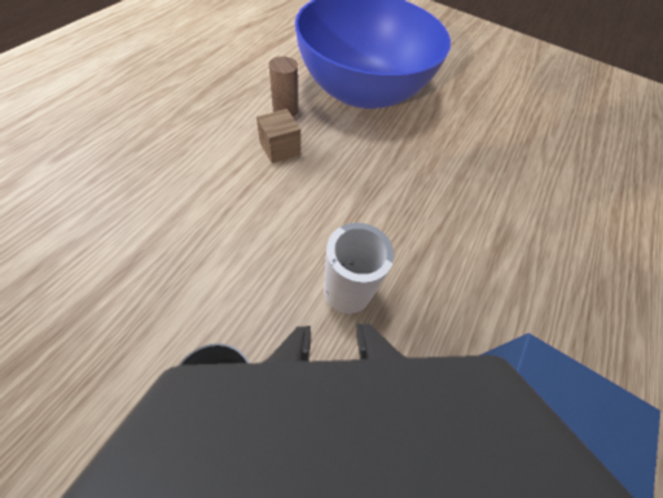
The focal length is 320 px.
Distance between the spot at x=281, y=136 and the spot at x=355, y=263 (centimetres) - 13 centimetres
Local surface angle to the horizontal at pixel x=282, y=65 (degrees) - 1°
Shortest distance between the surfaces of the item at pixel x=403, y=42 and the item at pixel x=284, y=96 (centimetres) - 1 centimetre
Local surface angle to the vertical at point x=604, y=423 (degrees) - 90°
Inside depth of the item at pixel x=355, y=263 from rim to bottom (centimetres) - 6 centimetres
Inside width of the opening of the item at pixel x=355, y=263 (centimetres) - 3 centimetres
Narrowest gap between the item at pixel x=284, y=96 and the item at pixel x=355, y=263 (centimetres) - 18 centimetres
